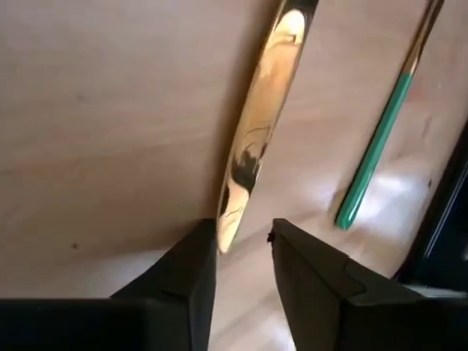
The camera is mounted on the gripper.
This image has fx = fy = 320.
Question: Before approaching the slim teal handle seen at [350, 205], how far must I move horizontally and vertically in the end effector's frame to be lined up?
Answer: Move the gripper 2.8 inches right and 0.9 inches down.

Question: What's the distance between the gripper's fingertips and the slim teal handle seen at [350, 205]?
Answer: Around 4.1 inches, I'd say.

